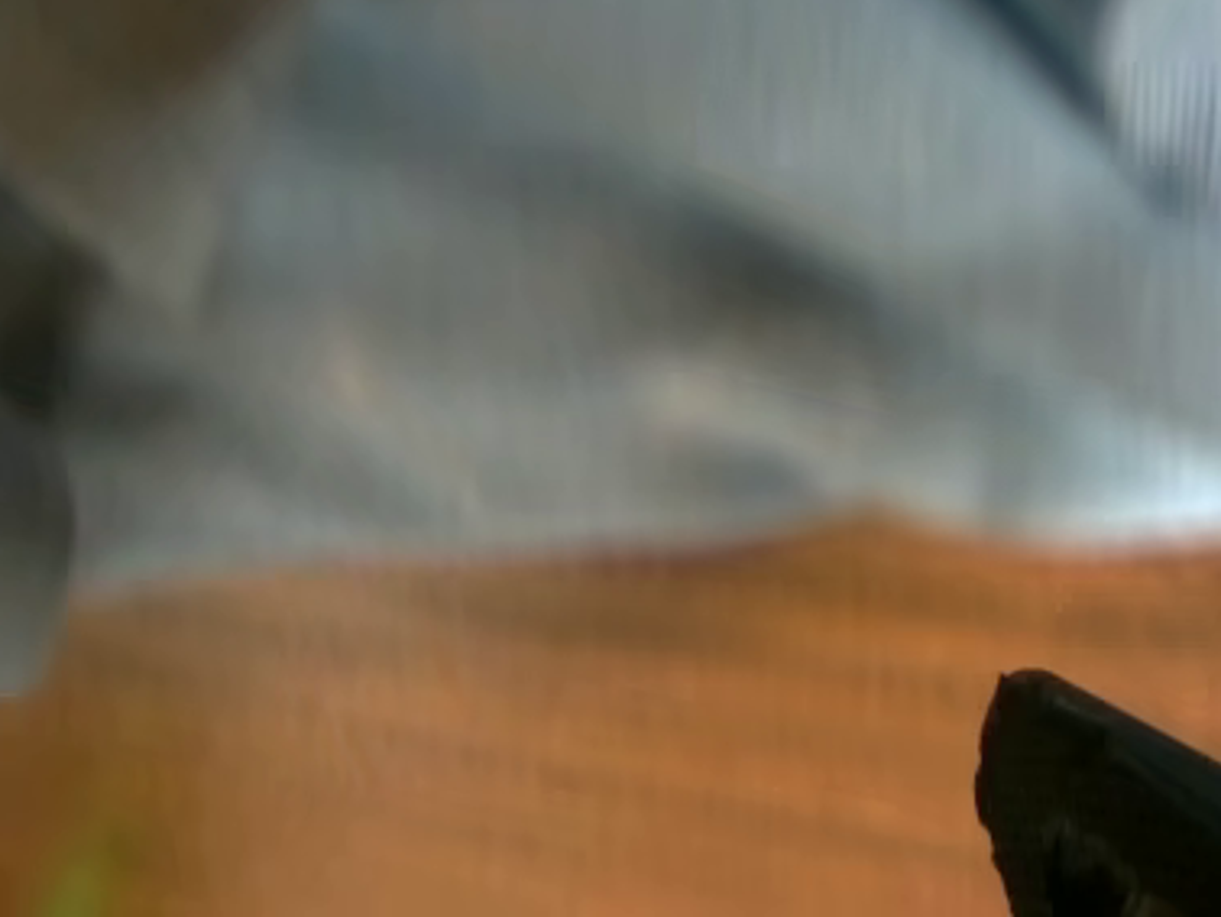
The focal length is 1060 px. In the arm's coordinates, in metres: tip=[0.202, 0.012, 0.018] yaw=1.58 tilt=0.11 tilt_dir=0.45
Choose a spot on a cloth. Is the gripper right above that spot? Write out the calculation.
Cloth: pixel (299, 157)
Going straight down, the gripper lands at: (466, 494)
Gap right in the picture ≈ -0.016 m
Gap up in the picture ≈ 0.041 m
Picture right, in the arm's axes = (cos(yaw), sin(yaw)) = (cos(1.58), sin(1.58)) = (-0.009, 1.000)
Picture up, in the arm's axes = (-sin(yaw), cos(yaw)) = (-1.000, -0.009)
Move = gap right × picture right + gap up × picture up = -0.016 × (-0.009, 1.000) + 0.041 × (-1.000, -0.009) = (-0.041, -0.016) m
Goal = tip + move = (0.202, 0.012) + (-0.041, -0.016) = (0.161, -0.004) m
Length of the move = √((-0.041)² + (-0.016)²) = 0.044 m
Lined up (within 0.02 m)? 0.044 ≥ 0.02, so no
